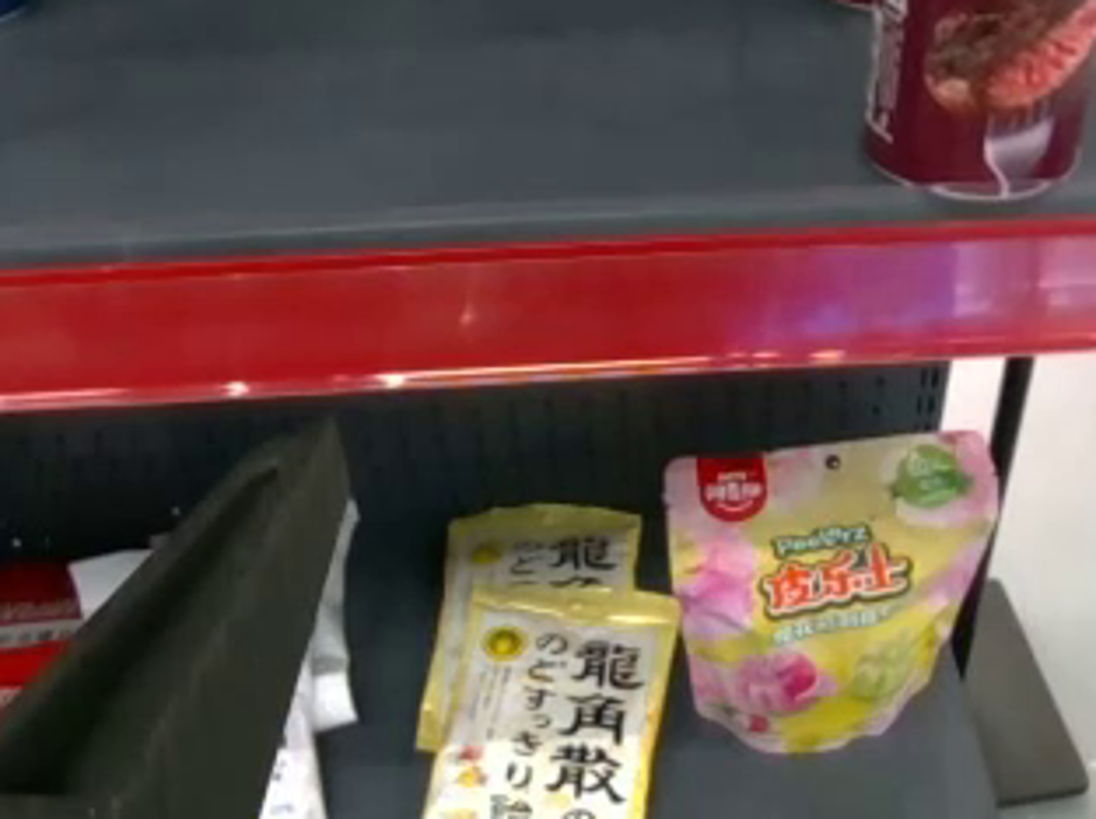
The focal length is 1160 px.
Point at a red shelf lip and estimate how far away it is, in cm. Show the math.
Pixel: (103, 337)
Edges: (404, 251), (411, 387)
Size in the image = √((411 − 404)² + (387 − 251)²) = 136 px
Real size ≈ 3.9 cm
Distance = focal length × real size ÷ size in the image = 1160 × 3.9 ÷ 136 = 33.3 cm
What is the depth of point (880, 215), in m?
0.328
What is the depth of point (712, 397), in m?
0.774
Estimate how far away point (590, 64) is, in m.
0.407
